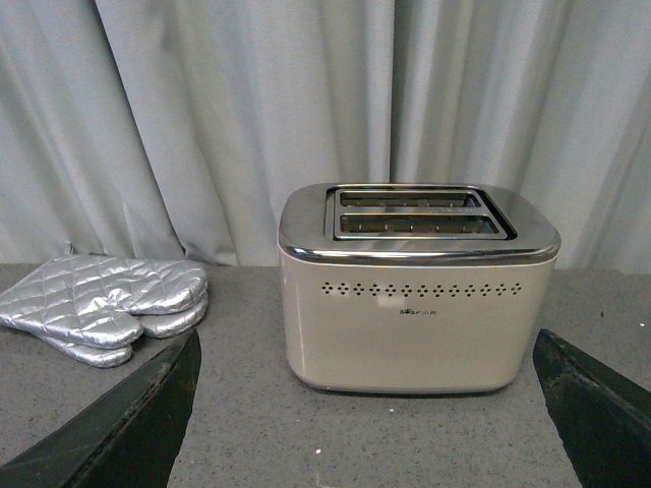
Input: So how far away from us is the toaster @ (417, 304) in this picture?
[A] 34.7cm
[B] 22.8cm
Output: [A] 34.7cm
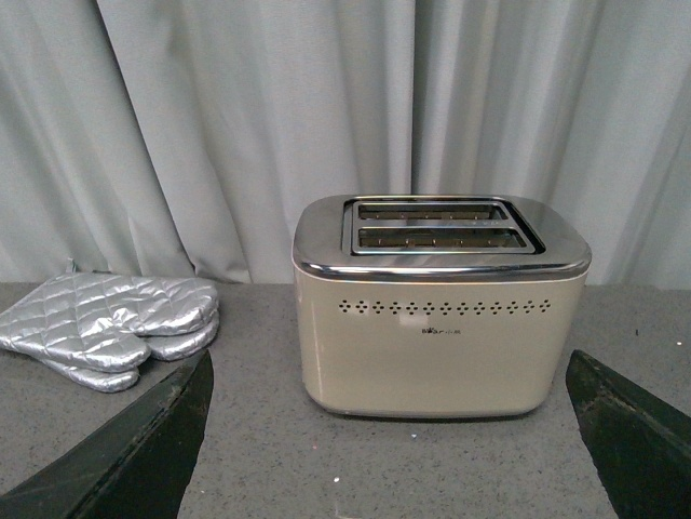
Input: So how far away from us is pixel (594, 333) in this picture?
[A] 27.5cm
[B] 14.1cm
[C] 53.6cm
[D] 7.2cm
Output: [C] 53.6cm
